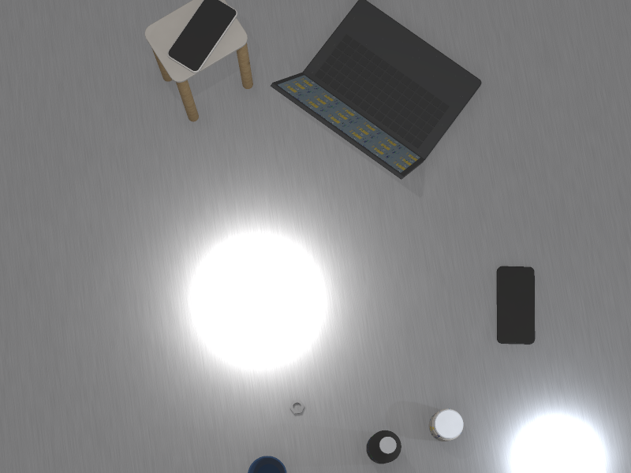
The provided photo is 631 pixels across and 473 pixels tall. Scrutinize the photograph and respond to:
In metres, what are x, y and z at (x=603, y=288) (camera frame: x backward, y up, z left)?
(-2.576, -0.106, -0.580)

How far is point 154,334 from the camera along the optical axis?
8.393 feet

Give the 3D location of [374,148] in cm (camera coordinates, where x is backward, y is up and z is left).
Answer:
(-248.0, 17.0, -11.4)

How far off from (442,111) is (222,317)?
61.7 centimetres

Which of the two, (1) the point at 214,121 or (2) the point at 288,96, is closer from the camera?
(2) the point at 288,96

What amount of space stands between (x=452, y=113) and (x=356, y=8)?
0.300 metres

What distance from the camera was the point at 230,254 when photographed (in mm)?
2589

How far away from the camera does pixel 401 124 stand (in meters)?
2.628

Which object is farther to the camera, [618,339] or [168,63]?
[618,339]

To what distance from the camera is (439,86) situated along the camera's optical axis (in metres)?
2.644

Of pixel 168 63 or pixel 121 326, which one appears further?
pixel 121 326

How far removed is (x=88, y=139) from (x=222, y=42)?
416 millimetres

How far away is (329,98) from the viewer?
8.513 ft

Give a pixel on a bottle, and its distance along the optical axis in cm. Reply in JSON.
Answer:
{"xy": [383, 447], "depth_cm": 228.8}

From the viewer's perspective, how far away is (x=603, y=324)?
256.3cm

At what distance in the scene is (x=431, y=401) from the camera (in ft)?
8.312

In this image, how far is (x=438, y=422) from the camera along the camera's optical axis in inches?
95.65

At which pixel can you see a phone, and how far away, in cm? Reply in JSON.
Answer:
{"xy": [202, 34], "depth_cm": 238.3}

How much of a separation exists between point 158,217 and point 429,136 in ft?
1.892
